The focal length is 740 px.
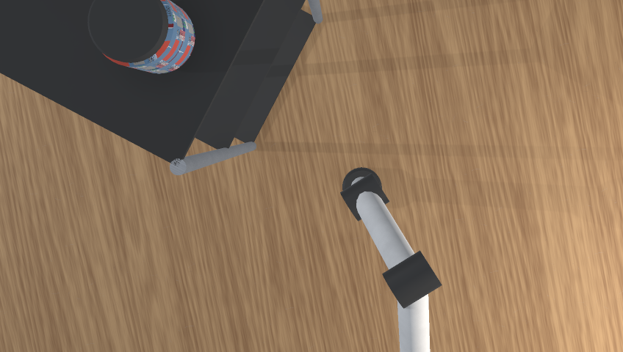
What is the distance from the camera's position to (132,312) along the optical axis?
1.461 metres

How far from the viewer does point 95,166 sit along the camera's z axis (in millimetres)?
1442

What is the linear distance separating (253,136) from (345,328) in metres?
0.414

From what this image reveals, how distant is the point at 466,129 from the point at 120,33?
0.886 metres

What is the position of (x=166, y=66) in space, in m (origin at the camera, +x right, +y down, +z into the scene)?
(-0.142, -0.108, 0.728)

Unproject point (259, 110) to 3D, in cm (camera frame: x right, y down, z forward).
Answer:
(-9.9, -12.5, 141.0)

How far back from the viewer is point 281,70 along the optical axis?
140.3cm

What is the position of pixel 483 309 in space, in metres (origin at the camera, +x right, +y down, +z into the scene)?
(0.331, 0.259, 1.431)

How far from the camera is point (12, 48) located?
78.2 cm

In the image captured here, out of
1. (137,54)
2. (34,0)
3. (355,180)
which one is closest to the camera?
(137,54)

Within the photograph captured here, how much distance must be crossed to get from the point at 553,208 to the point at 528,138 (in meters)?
0.142

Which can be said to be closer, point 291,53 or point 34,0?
point 34,0

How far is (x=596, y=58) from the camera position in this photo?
138.7 cm

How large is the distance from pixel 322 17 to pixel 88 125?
1.629 feet

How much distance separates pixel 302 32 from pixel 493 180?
1.503 ft

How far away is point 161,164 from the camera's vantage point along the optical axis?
1.436 m

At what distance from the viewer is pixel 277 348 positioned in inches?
57.24

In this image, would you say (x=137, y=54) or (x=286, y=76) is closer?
(x=137, y=54)

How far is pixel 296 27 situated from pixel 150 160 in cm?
38.1

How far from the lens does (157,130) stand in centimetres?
78.2

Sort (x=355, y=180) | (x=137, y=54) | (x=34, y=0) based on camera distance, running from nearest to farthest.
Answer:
1. (x=137, y=54)
2. (x=34, y=0)
3. (x=355, y=180)

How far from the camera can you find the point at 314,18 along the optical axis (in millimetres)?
1341
